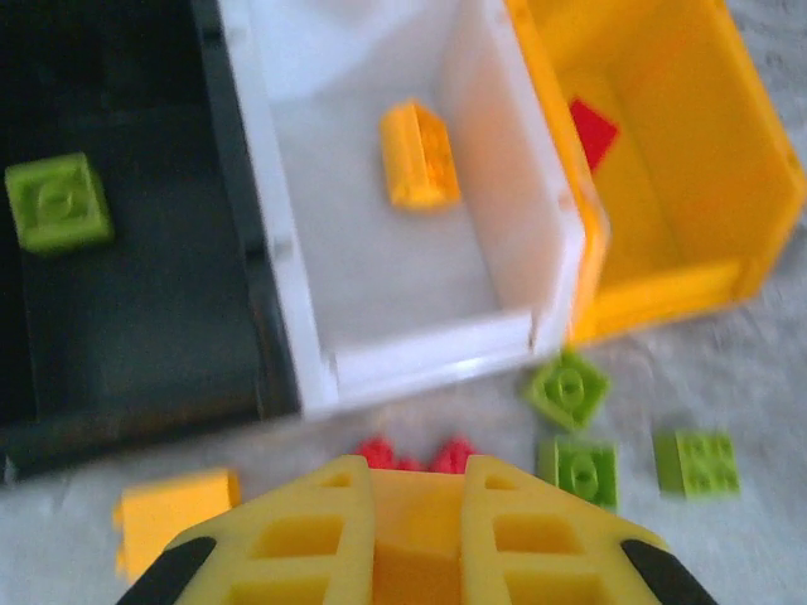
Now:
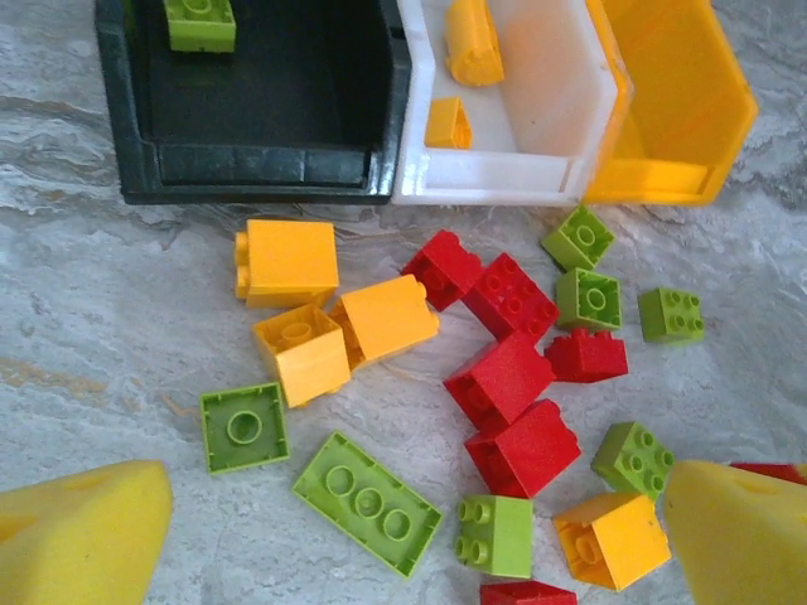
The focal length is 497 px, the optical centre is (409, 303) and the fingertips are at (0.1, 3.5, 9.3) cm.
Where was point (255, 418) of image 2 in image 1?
out of view
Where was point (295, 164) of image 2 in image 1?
[171, 412]
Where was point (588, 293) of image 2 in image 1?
[572, 470]
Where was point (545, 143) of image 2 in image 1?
[514, 276]
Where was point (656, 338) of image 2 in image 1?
[676, 489]
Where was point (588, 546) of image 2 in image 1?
out of view
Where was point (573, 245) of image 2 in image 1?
[554, 405]
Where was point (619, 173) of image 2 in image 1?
[610, 304]
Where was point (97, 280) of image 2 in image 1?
out of view
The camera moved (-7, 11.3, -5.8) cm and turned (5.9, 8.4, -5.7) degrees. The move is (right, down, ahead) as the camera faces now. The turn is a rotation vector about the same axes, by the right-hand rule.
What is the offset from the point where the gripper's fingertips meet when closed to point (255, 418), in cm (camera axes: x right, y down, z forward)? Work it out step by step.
In image 1: out of view, so can't triangulate
Depth ≈ 20.2 cm
Right of the camera = (x − centre x) × depth / focal length = (255 − 409) × 20.2 / 497 = -6.3 cm
Down from the camera = (y − centre y) × depth / focal length = (418 − 303) × 20.2 / 497 = 4.7 cm
Offset = (right, down, depth) − fingertips = (-6.3, 4.7, 20.2) − (0.1, 3.5, 9.3) = (-6.4, 1.2, 10.9) cm
If I closed now, would that point be between the fingertips? no
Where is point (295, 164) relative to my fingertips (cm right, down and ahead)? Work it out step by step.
In image 1: (171, 412)
Lens distortion: small
With the camera's turn undone = (171, 412) rotated by (-5.9, -8.4, 5.7) degrees = (52, 448)
Disparity in y = 448 − 164 = 284 px
Pixels from centre = 448 − 303 = 145 px
Depth = (focal length × move down − pixels from centre × move ahead) / disparity = (497 × 11.3 − 145 × (-5.8)) / 284 = (5616.1 − (-841)) / 284 = 6457.1 / 284 = 22.7 cm
Right of the camera = (x − centre x) × depth / focal length = (295 − 409) × 22.7 / 497 = -5.2 cm
Down from the camera = (y − centre y) × depth / focal length = (164 − 303) × 22.7 / 497 = -6.3 cm
Offset = (right, down, depth) − fingertips = (-5.2, -6.3, 22.7) − (0.1, 3.5, 9.3) = (-5.3, -9.8, 13.4) cm
If I closed now, would that point be between the fingertips? no
